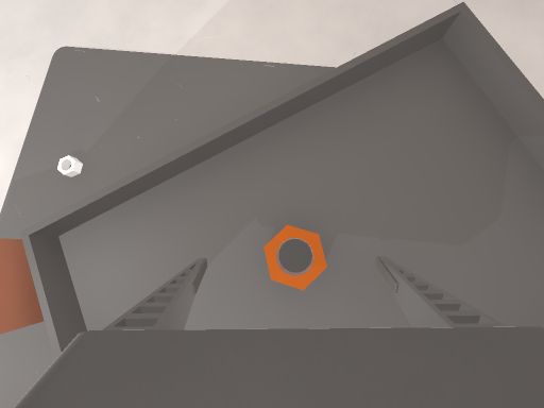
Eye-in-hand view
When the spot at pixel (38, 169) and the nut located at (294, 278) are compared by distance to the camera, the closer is the nut located at (294, 278).
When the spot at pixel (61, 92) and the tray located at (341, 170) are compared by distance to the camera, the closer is the tray located at (341, 170).
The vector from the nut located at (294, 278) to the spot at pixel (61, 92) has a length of 23 centimetres.
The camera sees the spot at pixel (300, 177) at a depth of 16 centimetres.
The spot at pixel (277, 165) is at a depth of 17 centimetres.
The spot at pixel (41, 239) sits 16 centimetres from the camera.
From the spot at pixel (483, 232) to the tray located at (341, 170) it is 9 centimetres.
